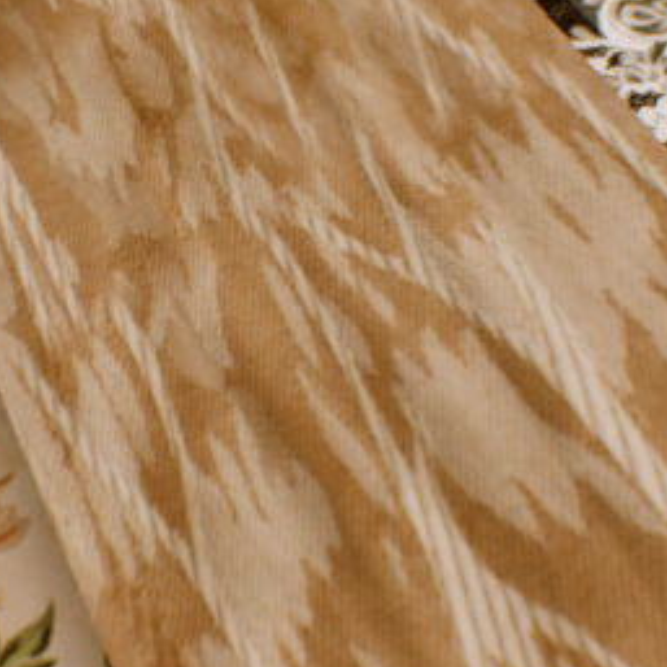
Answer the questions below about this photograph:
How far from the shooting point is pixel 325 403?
2.76 feet

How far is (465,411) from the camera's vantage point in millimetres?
858

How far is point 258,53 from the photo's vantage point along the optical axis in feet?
3.17

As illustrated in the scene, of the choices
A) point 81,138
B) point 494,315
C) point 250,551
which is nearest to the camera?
point 250,551

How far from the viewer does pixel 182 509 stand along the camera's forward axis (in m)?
0.83

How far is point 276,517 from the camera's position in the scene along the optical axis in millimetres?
825

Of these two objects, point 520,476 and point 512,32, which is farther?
point 512,32

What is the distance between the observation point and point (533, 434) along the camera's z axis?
0.85m

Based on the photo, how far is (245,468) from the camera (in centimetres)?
84

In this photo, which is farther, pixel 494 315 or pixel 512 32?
pixel 512 32

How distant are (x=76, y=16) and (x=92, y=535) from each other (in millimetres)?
627

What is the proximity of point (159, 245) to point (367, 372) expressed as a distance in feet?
0.86

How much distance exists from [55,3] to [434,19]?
472 millimetres

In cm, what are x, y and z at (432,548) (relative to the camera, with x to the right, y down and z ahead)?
(8, 19, 80)

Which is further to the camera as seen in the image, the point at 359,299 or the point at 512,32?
the point at 512,32

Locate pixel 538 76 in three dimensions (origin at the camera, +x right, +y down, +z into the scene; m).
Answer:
(0.21, -0.28, 0.93)

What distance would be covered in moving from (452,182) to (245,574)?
447 millimetres

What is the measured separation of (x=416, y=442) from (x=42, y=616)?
443 millimetres

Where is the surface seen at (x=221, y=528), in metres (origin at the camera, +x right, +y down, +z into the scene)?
(-0.11, 0.18, 0.82)

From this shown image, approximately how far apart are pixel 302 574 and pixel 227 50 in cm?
59

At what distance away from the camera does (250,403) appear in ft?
2.79

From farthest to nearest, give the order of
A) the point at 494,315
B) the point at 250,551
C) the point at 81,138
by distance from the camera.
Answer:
the point at 81,138
the point at 494,315
the point at 250,551

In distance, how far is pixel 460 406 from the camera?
0.86 metres
